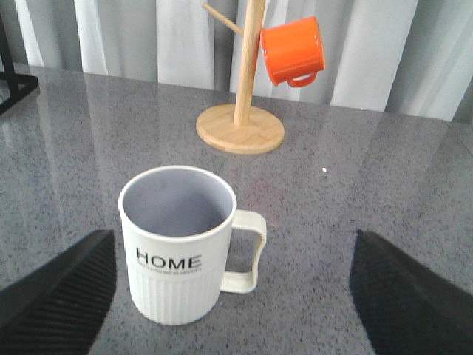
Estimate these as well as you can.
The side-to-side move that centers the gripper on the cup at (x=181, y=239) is 3.7 centimeters left.
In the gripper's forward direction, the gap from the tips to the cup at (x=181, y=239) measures 9.9 centimeters.
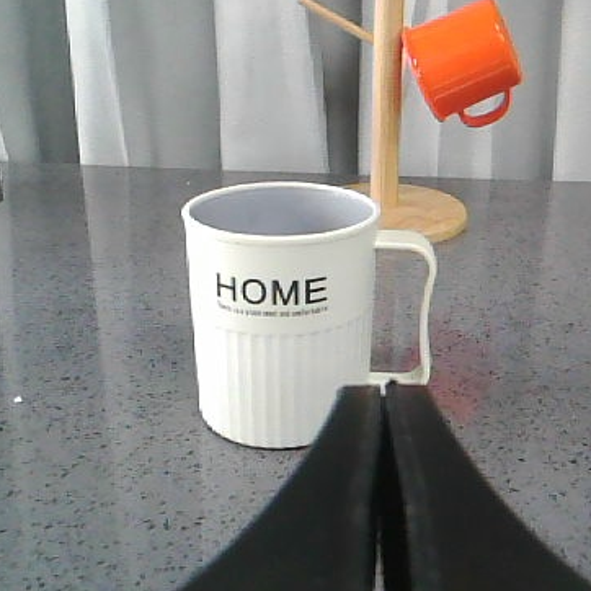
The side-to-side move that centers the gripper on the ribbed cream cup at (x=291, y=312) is 3.9 centimeters left.
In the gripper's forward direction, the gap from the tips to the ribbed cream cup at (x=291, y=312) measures 18.4 centimeters.
